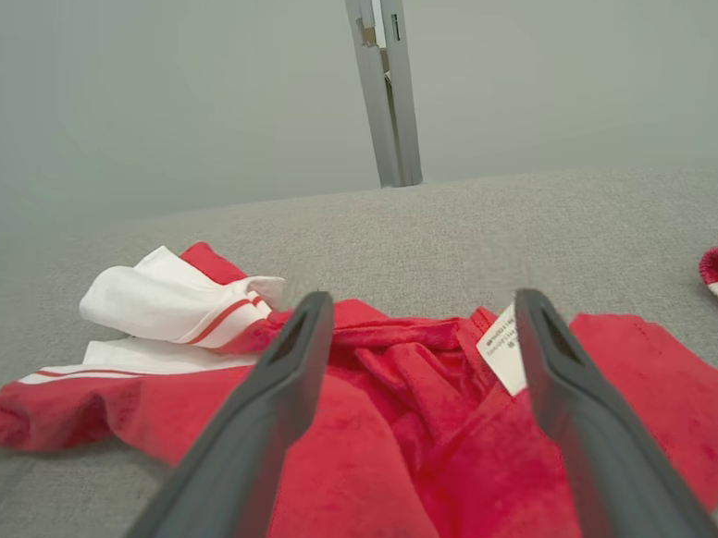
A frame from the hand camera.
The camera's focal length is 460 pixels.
**Question:** the point at 617,343 further from lens than the grey post at 384,55
Reply YES or NO.
**Answer:** NO

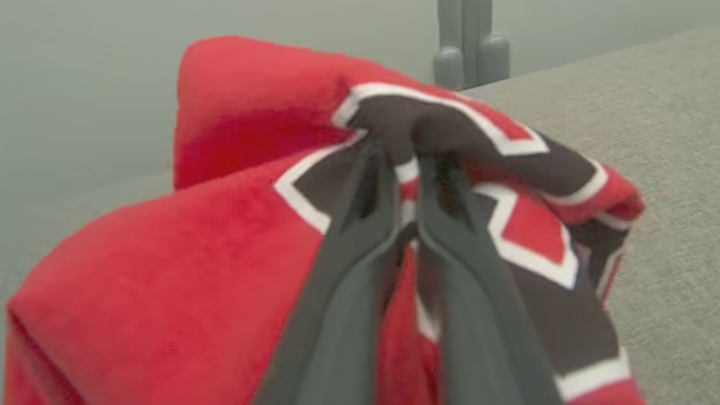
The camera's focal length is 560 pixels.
**Question:** the point at 549,114 further from lens than the point at 2,85
Reply YES or NO.
**Answer:** NO

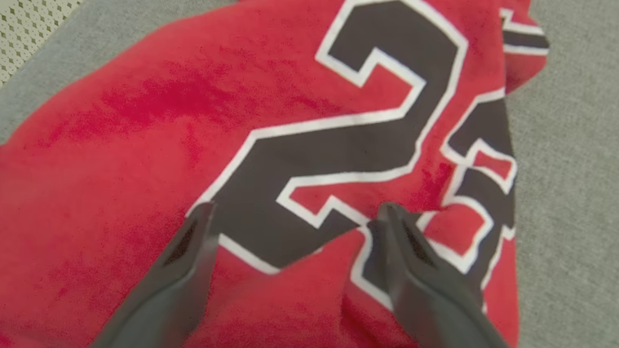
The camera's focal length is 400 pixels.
**Question:** the point at 534,345 further from lens than the point at 610,121
Reply YES or NO.
**Answer:** NO

